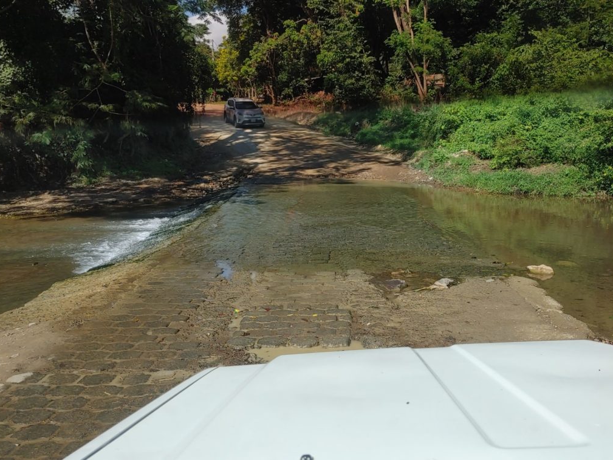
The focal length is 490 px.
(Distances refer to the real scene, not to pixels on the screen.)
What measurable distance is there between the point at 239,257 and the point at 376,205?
5.26 metres

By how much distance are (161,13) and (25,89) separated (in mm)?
4755

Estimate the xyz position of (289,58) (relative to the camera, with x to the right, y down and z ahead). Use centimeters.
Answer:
(-122, -1227, 3497)

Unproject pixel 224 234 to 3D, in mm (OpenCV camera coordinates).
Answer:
(-1598, 95, 9550)

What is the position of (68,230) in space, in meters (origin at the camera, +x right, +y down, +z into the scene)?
(-5.13, 0.00, 10.56)

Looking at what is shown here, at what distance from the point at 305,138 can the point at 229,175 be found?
8397mm

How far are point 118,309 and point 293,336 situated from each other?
2.30 m

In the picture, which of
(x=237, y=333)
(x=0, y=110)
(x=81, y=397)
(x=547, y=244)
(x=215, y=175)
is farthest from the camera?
(x=215, y=175)

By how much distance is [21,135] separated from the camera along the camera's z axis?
45.7ft

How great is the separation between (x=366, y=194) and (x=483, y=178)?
3.66 meters

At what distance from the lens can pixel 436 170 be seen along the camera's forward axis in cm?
1638

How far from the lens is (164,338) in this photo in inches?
202

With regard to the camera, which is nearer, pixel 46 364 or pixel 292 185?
pixel 46 364

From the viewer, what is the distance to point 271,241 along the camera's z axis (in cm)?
904

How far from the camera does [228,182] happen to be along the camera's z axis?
53.8 feet

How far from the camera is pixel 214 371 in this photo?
8.01 feet

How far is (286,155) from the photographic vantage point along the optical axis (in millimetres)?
20736

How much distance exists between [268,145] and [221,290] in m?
17.1

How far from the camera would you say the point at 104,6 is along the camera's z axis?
14.9 m

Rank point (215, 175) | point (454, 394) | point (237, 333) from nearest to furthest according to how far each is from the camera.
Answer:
1. point (454, 394)
2. point (237, 333)
3. point (215, 175)

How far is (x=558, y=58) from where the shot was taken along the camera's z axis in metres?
18.2

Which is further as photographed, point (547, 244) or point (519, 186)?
point (519, 186)
